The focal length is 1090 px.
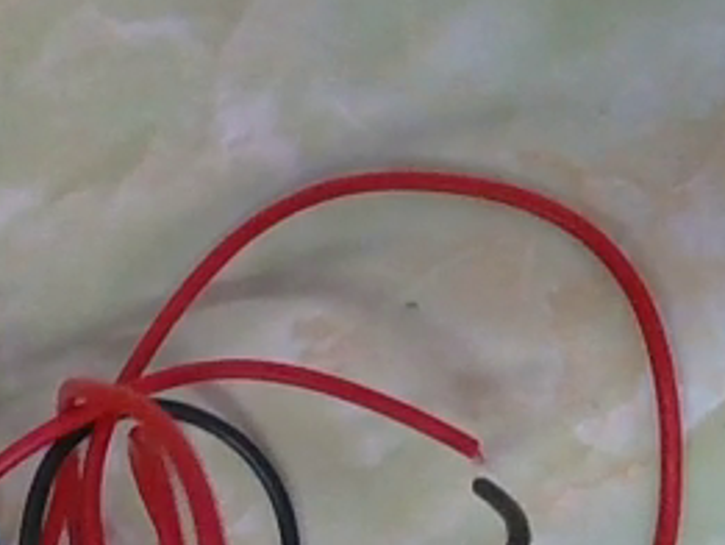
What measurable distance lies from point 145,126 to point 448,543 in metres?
0.091

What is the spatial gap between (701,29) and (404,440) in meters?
0.081

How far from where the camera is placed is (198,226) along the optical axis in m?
0.194

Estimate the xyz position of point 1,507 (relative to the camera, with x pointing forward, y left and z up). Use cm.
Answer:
(19.2, 6.7, -4.3)

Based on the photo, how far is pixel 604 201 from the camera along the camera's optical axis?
188 mm

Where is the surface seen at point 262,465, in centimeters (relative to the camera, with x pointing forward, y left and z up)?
(18.6, 1.7, -3.4)

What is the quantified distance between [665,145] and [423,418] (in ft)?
0.191

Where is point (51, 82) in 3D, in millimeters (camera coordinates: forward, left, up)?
(198, 57, 35)

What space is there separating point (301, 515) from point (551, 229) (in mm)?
64

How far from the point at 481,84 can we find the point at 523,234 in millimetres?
26

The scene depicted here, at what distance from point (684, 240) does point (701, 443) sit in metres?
0.033

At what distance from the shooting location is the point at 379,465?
18.8cm

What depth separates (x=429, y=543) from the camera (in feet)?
0.610

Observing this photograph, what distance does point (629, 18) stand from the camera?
0.191 m

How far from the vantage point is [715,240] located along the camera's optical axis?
7.35 inches

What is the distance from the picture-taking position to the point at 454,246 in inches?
7.47

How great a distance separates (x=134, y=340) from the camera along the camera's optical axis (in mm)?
193

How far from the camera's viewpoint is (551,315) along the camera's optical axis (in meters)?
0.188
